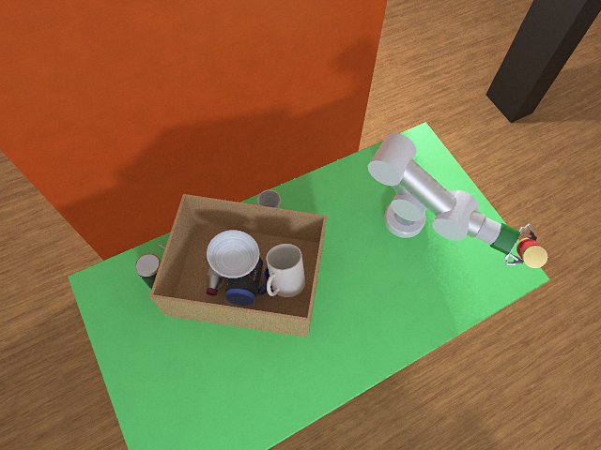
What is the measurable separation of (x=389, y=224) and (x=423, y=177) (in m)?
0.24

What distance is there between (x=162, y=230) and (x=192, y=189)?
0.892 feet

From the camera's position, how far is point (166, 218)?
2072mm

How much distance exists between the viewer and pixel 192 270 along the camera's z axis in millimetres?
1416

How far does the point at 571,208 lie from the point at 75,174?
7.744 ft

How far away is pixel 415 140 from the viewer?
5.391ft

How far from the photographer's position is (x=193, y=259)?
1.43 meters

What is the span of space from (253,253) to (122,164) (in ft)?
2.17

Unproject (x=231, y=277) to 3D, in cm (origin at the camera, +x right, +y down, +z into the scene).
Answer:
(-17.7, 13.4, 124.4)

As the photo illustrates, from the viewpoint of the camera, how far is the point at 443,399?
2036 millimetres

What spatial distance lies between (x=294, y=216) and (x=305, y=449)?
1133mm

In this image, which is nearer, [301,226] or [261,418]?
[261,418]

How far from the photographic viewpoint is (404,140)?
125.3 cm

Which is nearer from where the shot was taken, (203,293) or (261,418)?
(261,418)

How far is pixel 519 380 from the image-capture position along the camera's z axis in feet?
6.80

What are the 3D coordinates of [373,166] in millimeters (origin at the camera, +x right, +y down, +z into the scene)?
(194, -157, 1261)

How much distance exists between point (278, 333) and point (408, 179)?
1.819 feet

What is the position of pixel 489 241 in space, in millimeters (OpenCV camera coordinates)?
(521, 45, 1277)

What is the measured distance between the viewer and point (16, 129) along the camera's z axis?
1.37 metres

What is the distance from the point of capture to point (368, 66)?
185.4 centimetres
